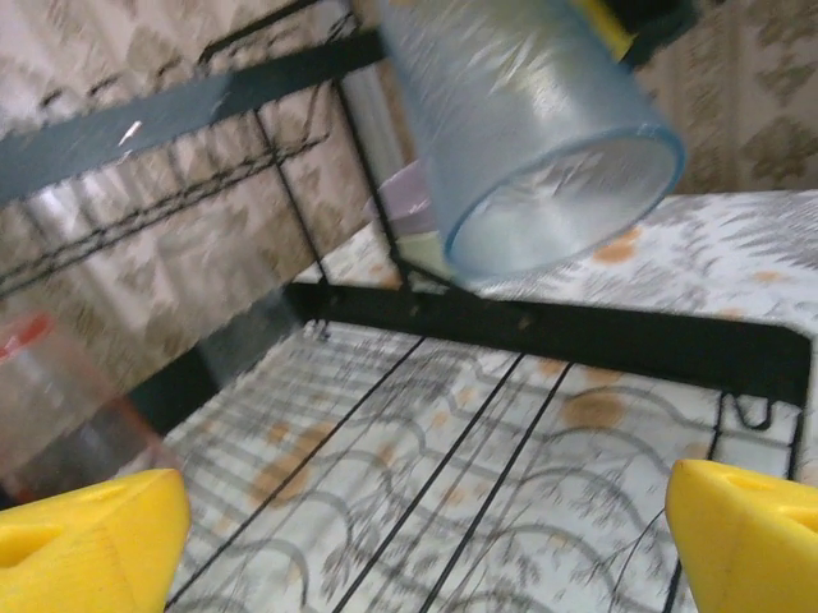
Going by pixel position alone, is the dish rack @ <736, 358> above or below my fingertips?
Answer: The dish rack @ <736, 358> appears above the fingertips in the frame.
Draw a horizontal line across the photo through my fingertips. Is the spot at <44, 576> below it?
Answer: Yes.
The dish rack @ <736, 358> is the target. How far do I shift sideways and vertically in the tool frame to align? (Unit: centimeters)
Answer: Move the gripper 16.9 centimeters to the right and 6.7 centimeters down.
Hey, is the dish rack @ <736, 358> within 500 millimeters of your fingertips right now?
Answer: yes
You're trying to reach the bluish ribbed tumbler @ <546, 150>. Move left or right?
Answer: The answer is right.
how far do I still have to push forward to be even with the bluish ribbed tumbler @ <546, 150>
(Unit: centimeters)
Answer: It's 7.4 centimeters.
